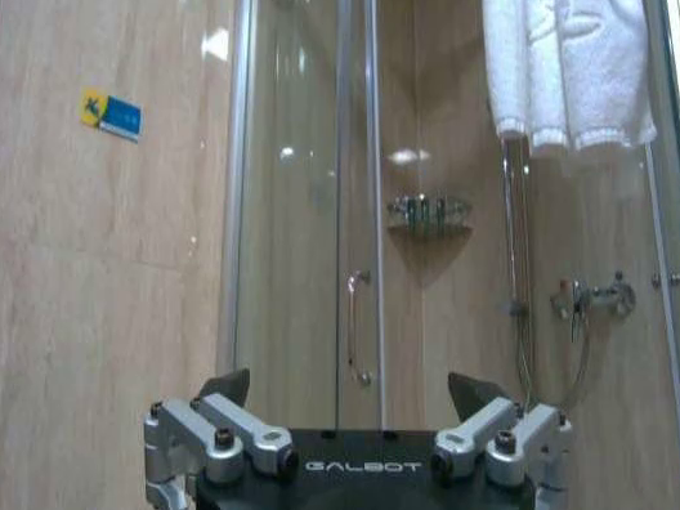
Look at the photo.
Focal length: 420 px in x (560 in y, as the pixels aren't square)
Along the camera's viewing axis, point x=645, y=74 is 23 inches out.
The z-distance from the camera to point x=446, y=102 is 63 inches.
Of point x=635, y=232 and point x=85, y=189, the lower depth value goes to point x=85, y=189.
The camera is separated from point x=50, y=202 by 31 inches.
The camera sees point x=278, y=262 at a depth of 43 inches.
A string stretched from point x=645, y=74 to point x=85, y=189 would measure 38 inches.
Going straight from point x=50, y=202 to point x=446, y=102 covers 52 inches.
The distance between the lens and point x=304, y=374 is 44 inches.
